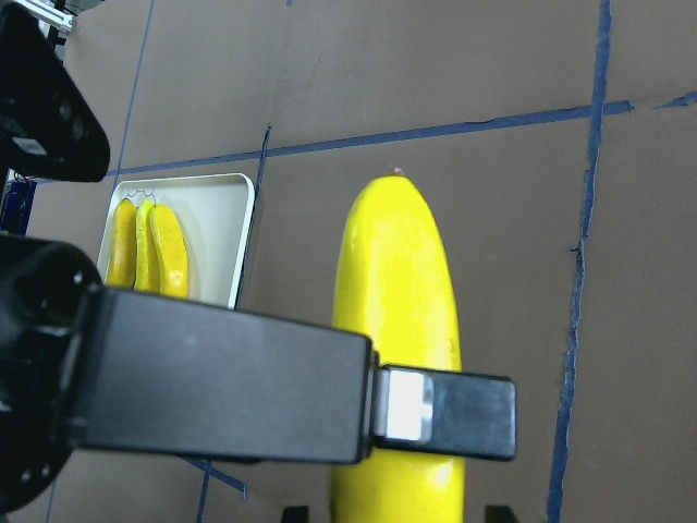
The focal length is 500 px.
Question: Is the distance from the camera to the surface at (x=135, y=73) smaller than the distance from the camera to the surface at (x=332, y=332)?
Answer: Nope

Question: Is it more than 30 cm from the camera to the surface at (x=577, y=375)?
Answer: Yep

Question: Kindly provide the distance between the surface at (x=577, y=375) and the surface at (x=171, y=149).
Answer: Looks like 67.7 cm.

